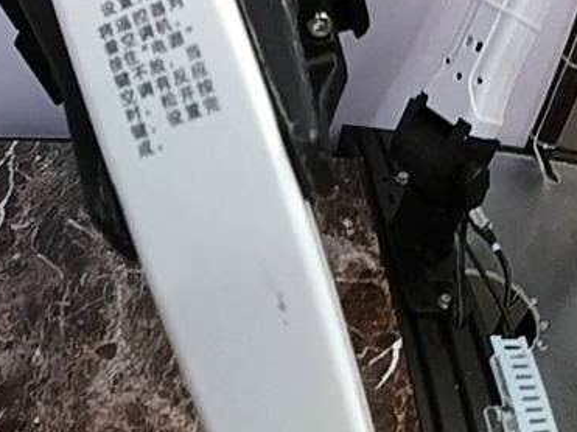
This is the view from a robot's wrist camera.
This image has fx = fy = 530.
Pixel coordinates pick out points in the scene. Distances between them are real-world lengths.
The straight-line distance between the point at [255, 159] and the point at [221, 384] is 3.8 cm.
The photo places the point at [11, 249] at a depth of 44.7 cm.
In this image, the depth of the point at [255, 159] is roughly 8.2 cm.
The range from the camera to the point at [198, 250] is 8.4 cm.
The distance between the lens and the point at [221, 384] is 8.8 cm.
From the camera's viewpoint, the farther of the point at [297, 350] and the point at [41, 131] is the point at [41, 131].
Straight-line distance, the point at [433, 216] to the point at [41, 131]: 48.9 cm.
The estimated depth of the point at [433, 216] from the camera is 47.8 cm.
